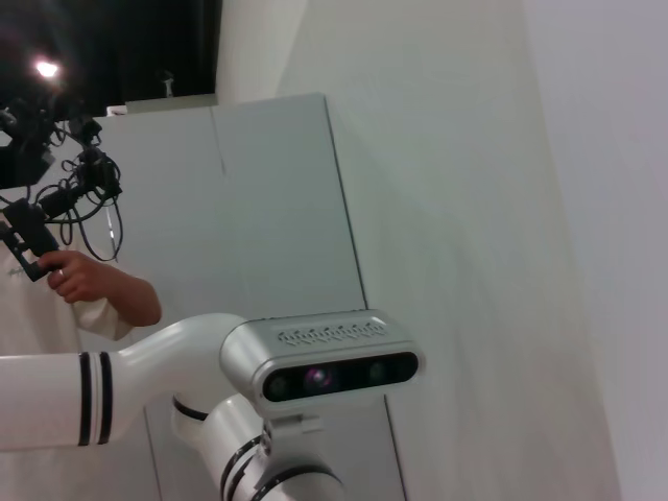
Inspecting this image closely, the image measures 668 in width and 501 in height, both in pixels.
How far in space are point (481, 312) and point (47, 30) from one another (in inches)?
110.11

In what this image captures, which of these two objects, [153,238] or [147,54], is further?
[147,54]

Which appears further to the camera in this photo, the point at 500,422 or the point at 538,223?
the point at 500,422

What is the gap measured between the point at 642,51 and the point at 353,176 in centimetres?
110.6

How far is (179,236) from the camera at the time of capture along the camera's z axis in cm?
159.8

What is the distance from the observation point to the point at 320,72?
1760mm

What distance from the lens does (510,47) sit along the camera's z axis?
98.0cm

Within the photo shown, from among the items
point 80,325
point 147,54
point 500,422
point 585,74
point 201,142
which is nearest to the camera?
point 585,74

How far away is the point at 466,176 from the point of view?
1.156 meters

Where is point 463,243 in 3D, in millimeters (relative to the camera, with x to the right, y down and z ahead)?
(233, -18, 1195)

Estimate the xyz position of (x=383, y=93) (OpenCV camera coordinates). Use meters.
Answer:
(0.096, -0.358, 1.419)

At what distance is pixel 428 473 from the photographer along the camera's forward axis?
1.480 meters

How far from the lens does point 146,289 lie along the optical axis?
1.415 meters

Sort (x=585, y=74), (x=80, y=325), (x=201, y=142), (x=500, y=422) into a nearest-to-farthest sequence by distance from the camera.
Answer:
(x=585, y=74), (x=500, y=422), (x=80, y=325), (x=201, y=142)

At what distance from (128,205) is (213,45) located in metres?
1.734

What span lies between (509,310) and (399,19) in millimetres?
637

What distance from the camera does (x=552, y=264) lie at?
3.152 feet

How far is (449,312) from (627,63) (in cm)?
75.8

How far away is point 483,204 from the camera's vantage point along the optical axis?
111.4 cm

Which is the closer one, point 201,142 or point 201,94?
point 201,142

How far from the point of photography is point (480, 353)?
1194 millimetres

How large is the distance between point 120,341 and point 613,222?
1.137 metres

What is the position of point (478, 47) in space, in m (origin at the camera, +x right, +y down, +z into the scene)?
(0.229, -0.343, 1.061)
